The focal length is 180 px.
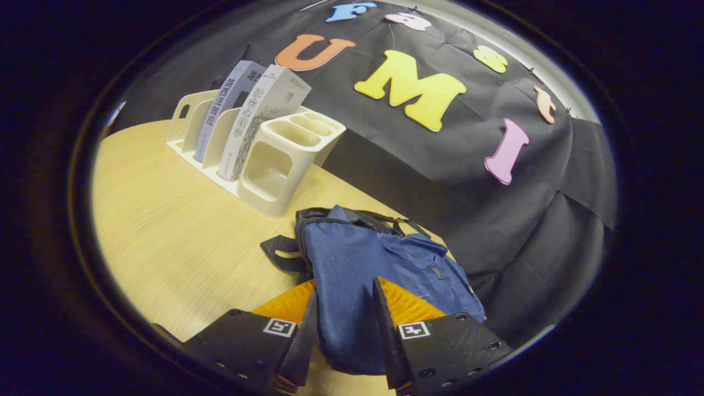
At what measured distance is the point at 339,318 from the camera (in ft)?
0.355

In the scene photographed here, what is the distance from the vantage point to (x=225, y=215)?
0.707 feet

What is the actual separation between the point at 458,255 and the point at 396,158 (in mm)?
571

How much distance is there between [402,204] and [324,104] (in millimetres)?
529

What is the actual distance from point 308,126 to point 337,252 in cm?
29.5

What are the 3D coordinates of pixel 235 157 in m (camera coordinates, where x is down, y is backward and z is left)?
(-0.088, -0.244, 0.205)

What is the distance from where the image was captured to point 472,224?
639 mm

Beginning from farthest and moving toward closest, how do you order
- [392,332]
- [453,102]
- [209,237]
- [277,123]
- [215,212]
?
[453,102], [277,123], [215,212], [209,237], [392,332]

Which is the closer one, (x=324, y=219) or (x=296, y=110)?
(x=324, y=219)

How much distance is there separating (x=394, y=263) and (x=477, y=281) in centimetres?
74.1

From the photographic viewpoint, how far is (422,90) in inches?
19.23

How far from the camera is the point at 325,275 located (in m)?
0.147

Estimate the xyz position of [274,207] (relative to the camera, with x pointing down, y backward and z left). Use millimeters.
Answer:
(10, -273, 134)

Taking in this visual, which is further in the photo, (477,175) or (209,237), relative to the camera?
(477,175)

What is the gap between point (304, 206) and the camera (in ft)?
1.213

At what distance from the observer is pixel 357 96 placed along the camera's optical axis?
1.710 feet

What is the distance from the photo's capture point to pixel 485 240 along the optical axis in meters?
0.613

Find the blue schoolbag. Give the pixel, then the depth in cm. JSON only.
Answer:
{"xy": [345, 268], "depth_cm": 17.4}
